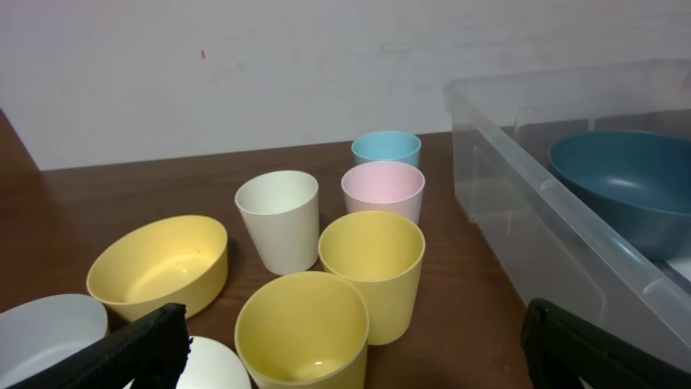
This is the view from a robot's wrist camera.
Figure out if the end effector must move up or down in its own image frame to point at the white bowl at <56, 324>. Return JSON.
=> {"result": "down"}
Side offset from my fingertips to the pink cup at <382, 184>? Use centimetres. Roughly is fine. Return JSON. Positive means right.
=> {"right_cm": 3}
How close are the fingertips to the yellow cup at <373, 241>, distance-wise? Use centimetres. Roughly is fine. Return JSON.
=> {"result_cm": 20}
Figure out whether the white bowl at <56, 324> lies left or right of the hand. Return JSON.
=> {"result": "left"}
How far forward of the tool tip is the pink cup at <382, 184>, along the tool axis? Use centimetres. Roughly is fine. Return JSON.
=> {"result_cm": 25}
